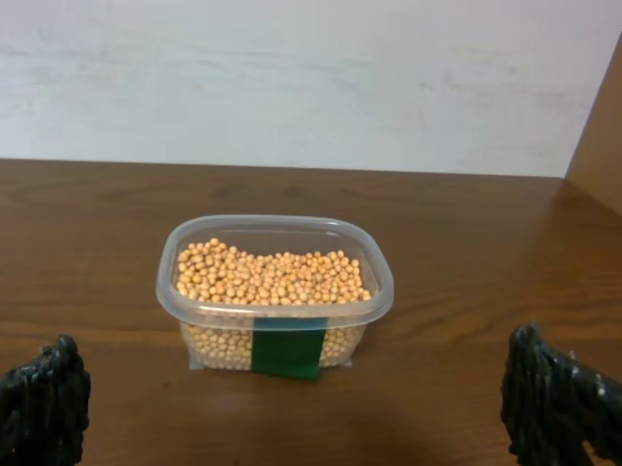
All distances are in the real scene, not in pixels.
distance pixel <192, 250> to pixel <294, 91>: 13.4 inches
front-most of pixel <371, 170>, pixel <192, 250>: pixel <192, 250>
pixel <524, 194> minus pixel <312, 373> depth: 13.1 inches
closer one (pixel <368, 110>, pixel <232, 373>): pixel <232, 373>
viewer distance to pixel <294, 91>: 22.4 inches
